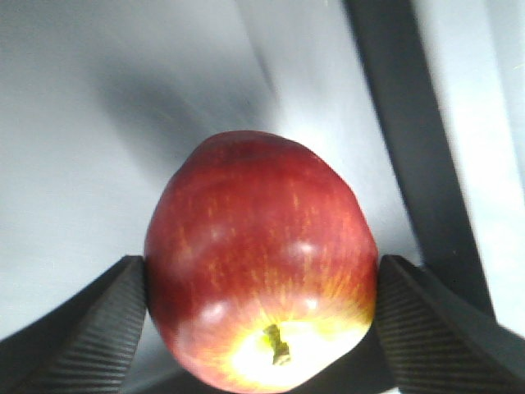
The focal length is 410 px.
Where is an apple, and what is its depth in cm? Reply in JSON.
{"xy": [261, 250], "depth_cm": 10.0}
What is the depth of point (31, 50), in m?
0.17
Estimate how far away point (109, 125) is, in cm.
18.4
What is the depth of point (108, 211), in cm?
20.0
